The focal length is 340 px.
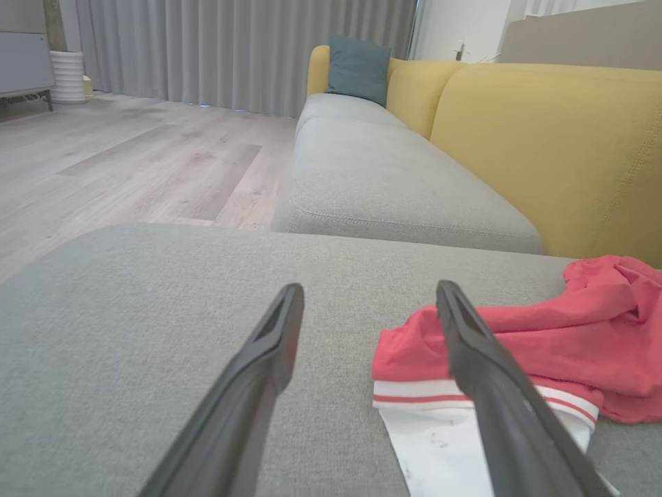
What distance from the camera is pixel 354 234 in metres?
0.617

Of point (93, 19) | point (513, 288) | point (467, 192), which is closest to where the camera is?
point (513, 288)

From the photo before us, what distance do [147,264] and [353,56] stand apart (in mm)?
2637

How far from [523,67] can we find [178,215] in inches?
49.66

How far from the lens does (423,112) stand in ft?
5.479

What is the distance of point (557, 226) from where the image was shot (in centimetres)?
68.0

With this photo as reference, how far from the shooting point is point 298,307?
0.097m

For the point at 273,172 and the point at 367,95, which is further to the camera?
the point at 367,95

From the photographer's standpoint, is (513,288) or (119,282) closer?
(119,282)

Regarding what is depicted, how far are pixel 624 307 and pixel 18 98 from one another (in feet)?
11.888

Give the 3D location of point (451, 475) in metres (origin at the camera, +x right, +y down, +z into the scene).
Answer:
(0.068, 0.129, 0.176)

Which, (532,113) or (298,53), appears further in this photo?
(298,53)

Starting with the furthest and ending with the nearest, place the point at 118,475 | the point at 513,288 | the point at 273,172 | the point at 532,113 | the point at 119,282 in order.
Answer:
the point at 273,172
the point at 532,113
the point at 513,288
the point at 119,282
the point at 118,475

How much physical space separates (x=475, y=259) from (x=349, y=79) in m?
2.461

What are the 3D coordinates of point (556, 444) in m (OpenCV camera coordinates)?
(0.038, 0.033, 0.051)

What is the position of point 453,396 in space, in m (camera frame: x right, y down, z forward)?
(0.083, 0.101, 0.216)

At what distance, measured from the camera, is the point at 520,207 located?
2.657ft

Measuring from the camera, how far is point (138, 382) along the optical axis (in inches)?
8.92

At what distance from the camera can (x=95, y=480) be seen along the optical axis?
0.573 ft

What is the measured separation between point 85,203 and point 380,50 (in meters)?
2.223

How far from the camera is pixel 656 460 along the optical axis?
19.1 cm

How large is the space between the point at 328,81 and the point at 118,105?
1795mm

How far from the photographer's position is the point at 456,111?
1289mm
